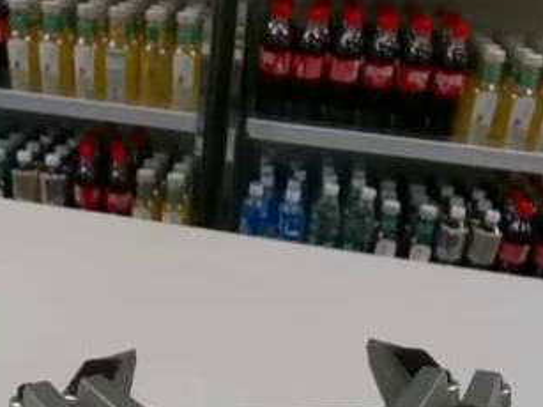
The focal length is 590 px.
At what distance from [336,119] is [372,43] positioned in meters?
0.167

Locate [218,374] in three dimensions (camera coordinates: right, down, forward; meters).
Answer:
(-0.035, 0.110, 0.372)

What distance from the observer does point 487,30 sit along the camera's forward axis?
58.45 inches

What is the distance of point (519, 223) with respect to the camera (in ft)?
4.190

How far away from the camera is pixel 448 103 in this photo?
48.78 inches

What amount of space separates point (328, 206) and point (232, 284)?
83.1 cm

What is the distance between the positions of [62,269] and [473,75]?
1007 mm

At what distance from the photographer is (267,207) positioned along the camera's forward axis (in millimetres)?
1315

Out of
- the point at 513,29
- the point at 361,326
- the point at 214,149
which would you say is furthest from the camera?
the point at 513,29

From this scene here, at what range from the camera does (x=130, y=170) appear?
4.357ft

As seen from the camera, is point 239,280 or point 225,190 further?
point 225,190

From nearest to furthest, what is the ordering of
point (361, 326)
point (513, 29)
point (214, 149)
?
1. point (361, 326)
2. point (214, 149)
3. point (513, 29)

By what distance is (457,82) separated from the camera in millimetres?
1212

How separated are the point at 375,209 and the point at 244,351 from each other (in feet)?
3.198

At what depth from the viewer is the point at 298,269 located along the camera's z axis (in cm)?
51.3

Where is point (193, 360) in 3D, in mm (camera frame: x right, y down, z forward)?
(-52, 104, 382)

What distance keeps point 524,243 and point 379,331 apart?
3.145 feet

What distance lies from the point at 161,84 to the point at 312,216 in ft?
1.423

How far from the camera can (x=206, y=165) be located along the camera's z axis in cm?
120.3

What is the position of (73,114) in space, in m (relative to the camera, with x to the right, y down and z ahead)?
(-0.430, -0.192, 1.257)

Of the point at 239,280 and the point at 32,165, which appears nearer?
the point at 239,280

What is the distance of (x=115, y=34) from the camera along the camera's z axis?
1232 millimetres

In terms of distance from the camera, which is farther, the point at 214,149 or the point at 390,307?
the point at 214,149
